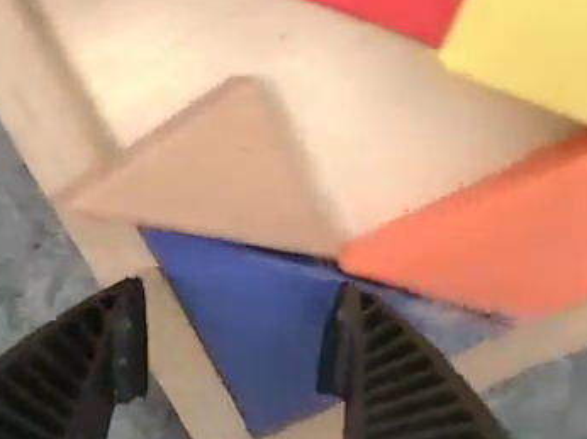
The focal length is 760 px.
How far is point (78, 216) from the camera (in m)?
0.121
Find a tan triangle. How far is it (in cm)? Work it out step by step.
Pixel: (219, 172)
Endpoints: (196, 233), (222, 84)
Size in the image = sqrt((222 - 196)**2 + (233 - 84)**2) = 151 px
Actual size ~ 2.4 cm
Depth = focal length * actual size / size in the image = 760 * 2.4 / 151 = 12.1 cm
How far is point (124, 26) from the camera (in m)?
0.115
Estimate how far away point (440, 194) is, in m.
0.129
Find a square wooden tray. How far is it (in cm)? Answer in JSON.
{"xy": [87, 31], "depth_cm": 11.5}
